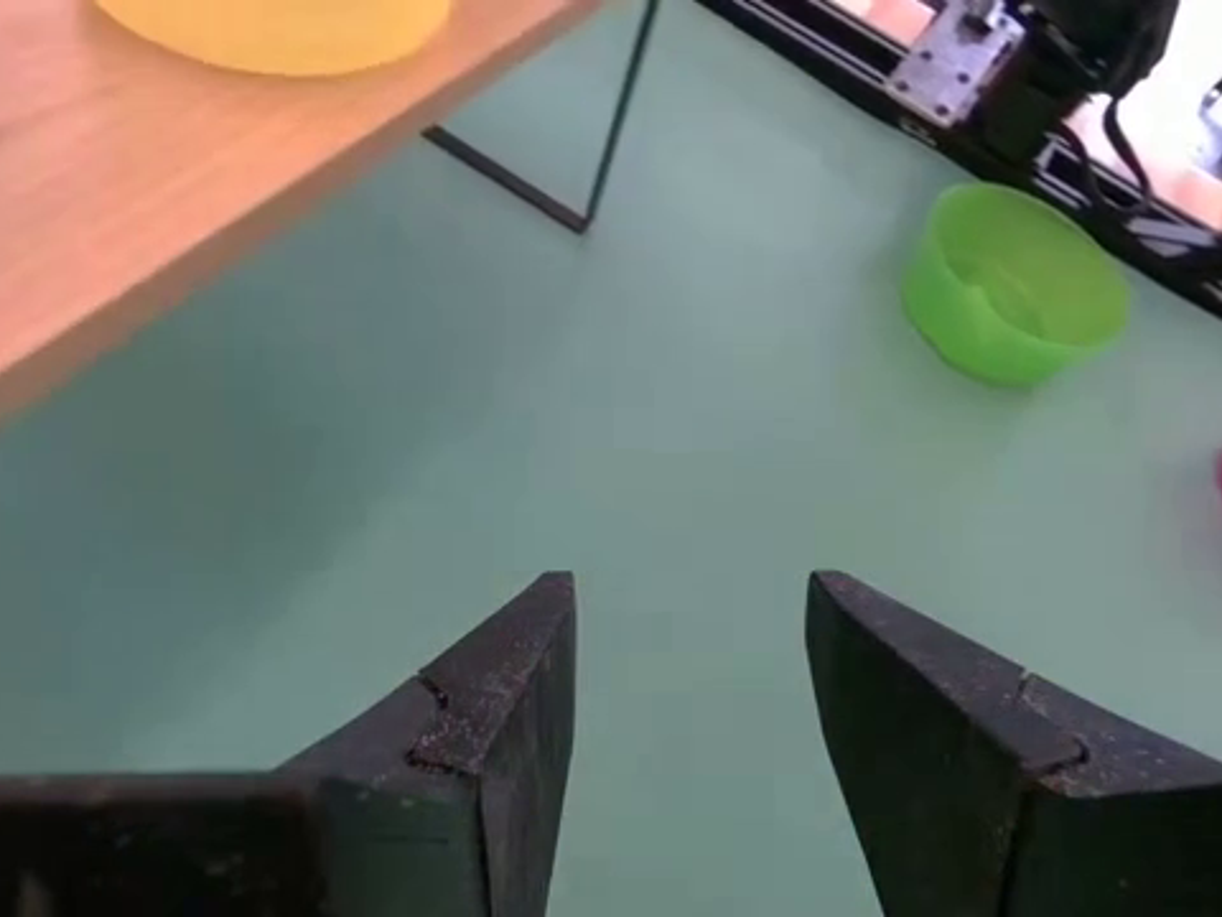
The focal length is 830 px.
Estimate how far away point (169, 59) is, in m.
0.214
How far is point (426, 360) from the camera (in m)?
0.366
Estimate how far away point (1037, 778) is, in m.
0.058
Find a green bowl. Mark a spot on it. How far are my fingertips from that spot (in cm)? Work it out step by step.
Where the fingertips would meet: at (694, 611), depth ≈ 11.0 cm
Green bowl: at (1014, 291), depth ≈ 49.2 cm
Forward = object depth − fingertip depth = 49.2 − 11.0 = 38.2 cm
Right of the fingertips ≈ 22.8 cm
Down from the fingertips ≈ -12.5 cm
Total distance = √(forward² + right² + down²) = √(38.2² + 22.8² + (-12.5)²) = 46.2 cm
